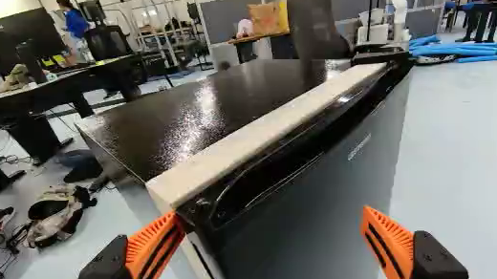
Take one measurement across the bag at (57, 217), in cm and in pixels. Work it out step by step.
True size ~ 28.7 cm
Edge pixels: (38, 200), (74, 232)
Apparent size = sqrt((74 - 38)**2 + (232 - 200)**2) = 48 px
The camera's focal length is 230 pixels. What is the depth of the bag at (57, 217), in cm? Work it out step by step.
Depth = focal length * true size / apparent size = 230 * 28.7 / 48 = 137.5 cm
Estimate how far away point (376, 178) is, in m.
0.428
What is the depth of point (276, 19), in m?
2.585
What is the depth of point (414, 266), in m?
0.115
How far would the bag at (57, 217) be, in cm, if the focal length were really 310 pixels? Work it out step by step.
Depth = focal length * true size / apparent size = 310 * 28.7 / 48 = 185.4 cm
